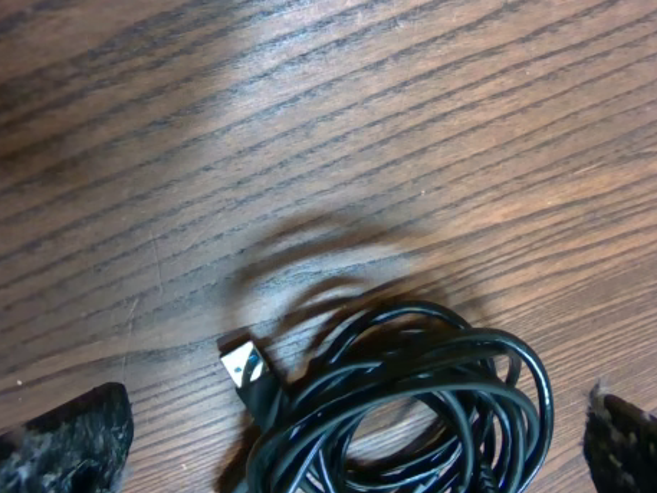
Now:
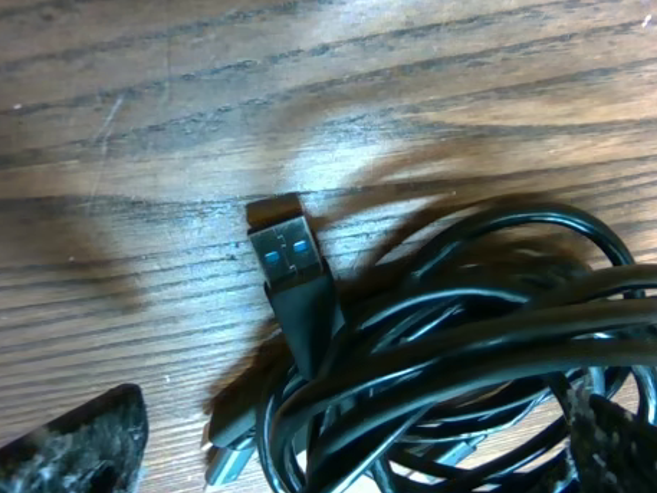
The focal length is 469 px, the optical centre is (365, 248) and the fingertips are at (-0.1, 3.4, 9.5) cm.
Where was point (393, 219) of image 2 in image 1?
[310, 329]
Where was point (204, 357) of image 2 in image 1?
[207, 445]
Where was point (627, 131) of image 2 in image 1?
[443, 247]
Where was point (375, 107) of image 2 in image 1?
[280, 271]
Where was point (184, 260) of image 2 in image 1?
[184, 381]
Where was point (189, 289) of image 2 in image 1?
[189, 399]
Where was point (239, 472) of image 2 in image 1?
out of view
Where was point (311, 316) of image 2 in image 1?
[267, 402]
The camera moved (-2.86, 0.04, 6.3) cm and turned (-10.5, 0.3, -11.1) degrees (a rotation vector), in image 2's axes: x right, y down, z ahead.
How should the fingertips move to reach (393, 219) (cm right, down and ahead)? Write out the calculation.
Same point in image 1: (310, 329)
Lens distortion: small
With the camera's turn undone = (310, 329) rotated by (10.5, -0.3, 11.1) degrees = (302, 231)
Shift in x = 302 - 393 = -91 px
Pixels from centre = 302 - 365 = -63 px
Depth = (focal length · move right - pixels from centre · move ahead) / shift = (469 · (-2.86) - (-63) · 6.3) / (-91) = (-1341.34 - (-396.9)) / (-91) = -944.44 / (-91) = 10.4 cm
Right of the camera = (x - centre x) · depth / focal length = (393 - 365) · 10.4 / 469 = 0.6 cm
Down from the camera = (y - centre y) · depth / focal length = (219 - 248) · 10.4 / 469 = -0.6 cm
Offset = (right, down, depth) - fingertips = (0.6, -0.6, 10.4) - (-0.1, 3.4, 9.5) = (0.7, -4.0, 0.9) cm
Between the fingers? no
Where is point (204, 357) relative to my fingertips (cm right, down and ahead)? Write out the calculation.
Same point in image 1: (207, 445)
Lens distortion: small
With the camera's turn undone = (207, 445) rotated by (10.5, -0.3, 11.1) degrees = (187, 319)
Shift in y = 319 - 357 = -38 px
Pixels from centre = 319 - 248 = 71 px
Depth = (focal length · move down - pixels from centre · move ahead) / shift = (469 · 0.04 - 71 · 6.3) / (-38) = (18.76 - 447.3) / (-38) = -428.54 / (-38) = 11.3 cm
Right of the camera = (x - centre x) · depth / focal length = (204 - 365) · 11.3 / 469 = -3.9 cm
Down from the camera = (y - centre y) · depth / focal length = (357 - 248) · 11.3 / 469 = 2.6 cm
Offset = (right, down, depth) - fingertips = (-3.9, 2.6, 11.3) - (-0.1, 3.4, 9.5) = (-3.8, -0.8, 1.8) cm
Between the fingers? no
